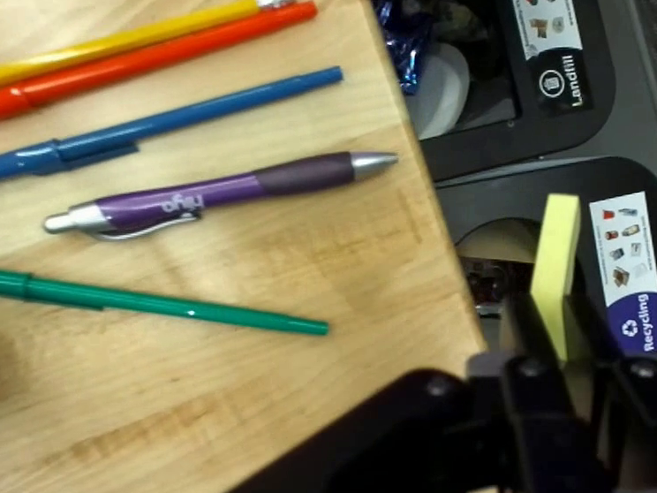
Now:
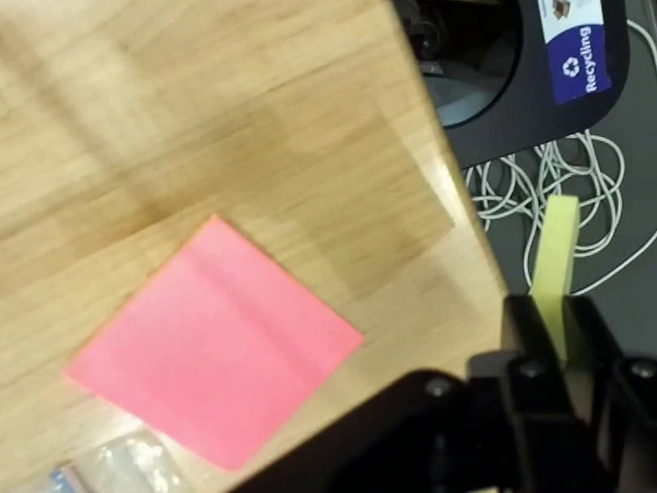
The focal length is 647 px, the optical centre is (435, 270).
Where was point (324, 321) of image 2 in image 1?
out of view
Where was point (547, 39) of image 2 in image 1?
[608, 303]
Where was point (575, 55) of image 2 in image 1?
[633, 317]
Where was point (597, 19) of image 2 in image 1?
[654, 288]
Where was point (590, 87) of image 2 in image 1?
[648, 345]
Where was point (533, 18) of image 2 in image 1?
[596, 284]
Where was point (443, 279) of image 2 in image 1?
out of view
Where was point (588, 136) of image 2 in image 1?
hidden
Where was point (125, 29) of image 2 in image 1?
[305, 396]
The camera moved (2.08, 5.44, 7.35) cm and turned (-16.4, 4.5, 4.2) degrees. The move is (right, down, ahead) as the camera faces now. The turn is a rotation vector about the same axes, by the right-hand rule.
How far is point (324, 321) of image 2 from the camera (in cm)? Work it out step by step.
In image 1: out of view, so can't triangulate
Depth by eye: about 25.5 cm
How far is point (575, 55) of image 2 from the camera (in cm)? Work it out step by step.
In image 1: (633, 317)
Lens distortion: small
Without the rotation = (633, 317) rotated by (16.4, -4.5, -4.2) degrees = (578, 118)
Parallax in y = 118 - 55 = 63 px
Pixels from centre = 118 - 270 = -152 px
Depth = (focal length * move down - pixels from centre * move ahead) / parallax = (647 * 5.44 - (-152) * 7.35) / 63 = (3519.68 - (-1117.2)) / 63 = 4636.88 / 63 = 73.6 cm
